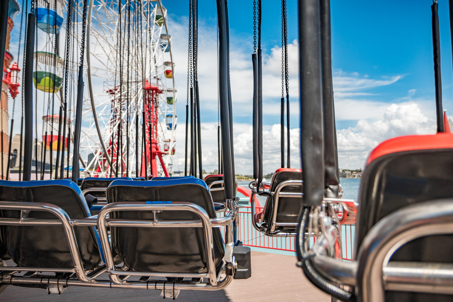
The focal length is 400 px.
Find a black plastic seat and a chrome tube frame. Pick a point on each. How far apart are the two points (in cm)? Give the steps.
Black plastic seat: at (163, 239), depth ≈ 150.3 cm
Chrome tube frame: at (156, 223), depth ≈ 140.3 cm
Gap in the image plane ≈ 8.0 cm
Depth gap = 150.3 - 140.3 = 10.0 cm
Total distance = √(gap in the image plane² + depth gap²) = √(8.0² + 10.0²) = 12.8 cm
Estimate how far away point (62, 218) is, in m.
1.420
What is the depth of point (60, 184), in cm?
145.7
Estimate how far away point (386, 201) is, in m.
0.876
